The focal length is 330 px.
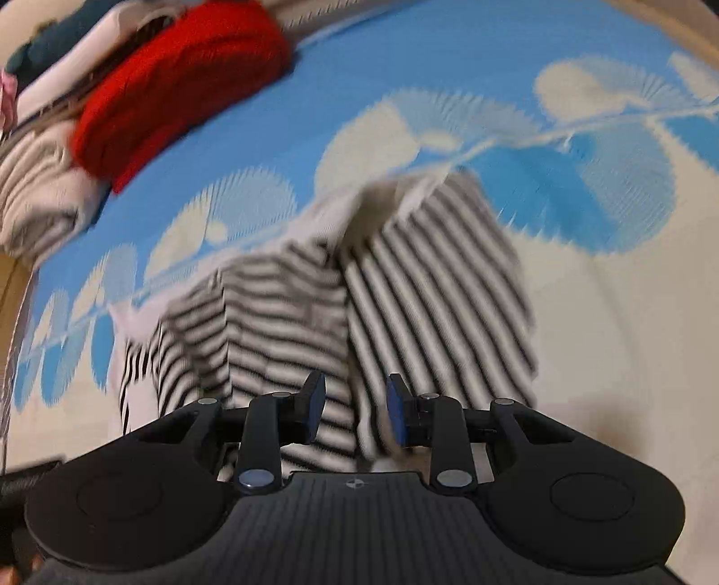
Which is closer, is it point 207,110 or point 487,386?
point 487,386

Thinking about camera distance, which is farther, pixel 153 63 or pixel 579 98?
pixel 153 63

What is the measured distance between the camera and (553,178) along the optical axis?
0.269 m

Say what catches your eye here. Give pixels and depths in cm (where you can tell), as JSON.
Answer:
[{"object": "garment", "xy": [404, 288]}, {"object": "red folded knit", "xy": [179, 86], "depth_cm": 52.3}]

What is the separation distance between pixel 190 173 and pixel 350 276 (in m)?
0.462

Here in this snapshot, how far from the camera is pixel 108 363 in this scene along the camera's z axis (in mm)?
406

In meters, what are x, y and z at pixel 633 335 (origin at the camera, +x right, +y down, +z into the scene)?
(0.205, 0.023, 0.189)

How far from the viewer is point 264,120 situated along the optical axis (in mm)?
520

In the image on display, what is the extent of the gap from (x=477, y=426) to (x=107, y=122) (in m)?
0.858

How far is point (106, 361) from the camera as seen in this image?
0.410 m

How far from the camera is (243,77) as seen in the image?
56.5 cm

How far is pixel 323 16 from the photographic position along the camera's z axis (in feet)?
2.402

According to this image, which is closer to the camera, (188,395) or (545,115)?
(188,395)

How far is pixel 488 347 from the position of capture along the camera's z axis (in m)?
0.221

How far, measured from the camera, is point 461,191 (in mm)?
271

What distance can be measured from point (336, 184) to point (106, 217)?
0.684 metres

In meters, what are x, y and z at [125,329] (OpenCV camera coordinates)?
(-0.306, 0.031, 0.366)

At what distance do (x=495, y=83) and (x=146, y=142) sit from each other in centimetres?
74.7
